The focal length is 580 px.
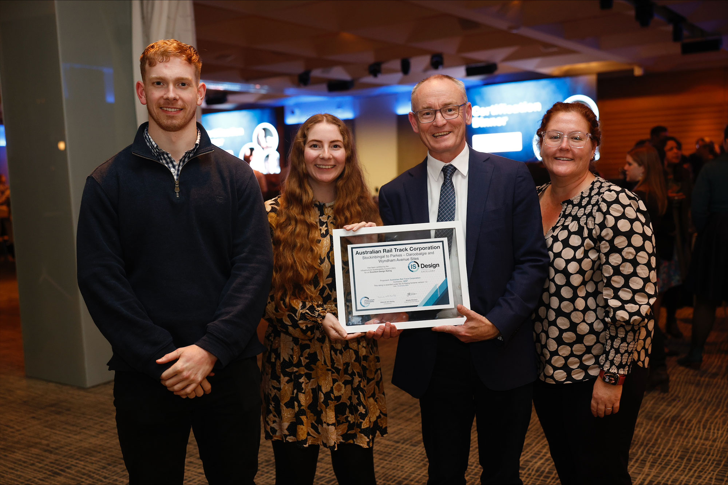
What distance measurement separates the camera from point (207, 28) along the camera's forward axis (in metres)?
7.18

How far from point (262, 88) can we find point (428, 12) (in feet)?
18.5

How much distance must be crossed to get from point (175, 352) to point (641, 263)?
152 cm

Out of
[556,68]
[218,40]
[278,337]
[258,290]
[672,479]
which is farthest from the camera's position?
[556,68]

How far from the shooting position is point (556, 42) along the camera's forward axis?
311 inches

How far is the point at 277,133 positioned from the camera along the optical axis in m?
11.1

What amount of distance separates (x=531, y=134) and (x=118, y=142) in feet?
23.6

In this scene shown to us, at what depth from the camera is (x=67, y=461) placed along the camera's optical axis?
10.9ft

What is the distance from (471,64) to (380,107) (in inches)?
142

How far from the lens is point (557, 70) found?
425 inches

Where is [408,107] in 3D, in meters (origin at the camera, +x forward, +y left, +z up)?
(12.39, -0.96, 2.89)

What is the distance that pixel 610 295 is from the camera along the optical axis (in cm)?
192

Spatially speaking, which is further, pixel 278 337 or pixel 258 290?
pixel 278 337

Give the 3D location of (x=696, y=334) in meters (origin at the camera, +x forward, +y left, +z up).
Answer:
(4.75, -2.73, -0.76)

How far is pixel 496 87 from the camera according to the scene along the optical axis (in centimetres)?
1014

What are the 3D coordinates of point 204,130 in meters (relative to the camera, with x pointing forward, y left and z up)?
(2.00, 0.55, 0.39)

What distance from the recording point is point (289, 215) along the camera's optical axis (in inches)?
85.9

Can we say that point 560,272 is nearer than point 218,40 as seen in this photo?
Yes

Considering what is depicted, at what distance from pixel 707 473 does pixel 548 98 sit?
7.82 meters

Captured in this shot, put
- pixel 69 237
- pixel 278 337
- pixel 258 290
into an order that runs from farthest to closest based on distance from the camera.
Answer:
pixel 69 237
pixel 278 337
pixel 258 290

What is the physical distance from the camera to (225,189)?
187 centimetres

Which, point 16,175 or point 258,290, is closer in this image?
point 258,290

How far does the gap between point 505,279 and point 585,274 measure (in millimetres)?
273
